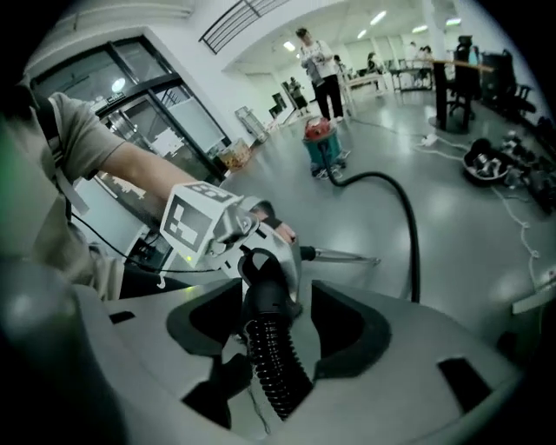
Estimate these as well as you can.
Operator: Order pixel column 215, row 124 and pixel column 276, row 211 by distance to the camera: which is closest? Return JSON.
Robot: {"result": "pixel column 276, row 211"}
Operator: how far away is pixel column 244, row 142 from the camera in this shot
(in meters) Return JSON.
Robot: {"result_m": 2.8}
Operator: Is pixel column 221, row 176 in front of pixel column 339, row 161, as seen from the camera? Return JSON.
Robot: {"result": false}
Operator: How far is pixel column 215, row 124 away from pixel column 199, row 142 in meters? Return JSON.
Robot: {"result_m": 0.7}
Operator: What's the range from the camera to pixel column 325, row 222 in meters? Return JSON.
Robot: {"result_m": 0.9}
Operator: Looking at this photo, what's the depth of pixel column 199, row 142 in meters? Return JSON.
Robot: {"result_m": 2.4}
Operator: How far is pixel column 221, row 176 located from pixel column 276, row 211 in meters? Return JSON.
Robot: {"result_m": 2.2}
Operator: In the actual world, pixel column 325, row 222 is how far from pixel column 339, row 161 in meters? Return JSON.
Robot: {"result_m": 0.6}
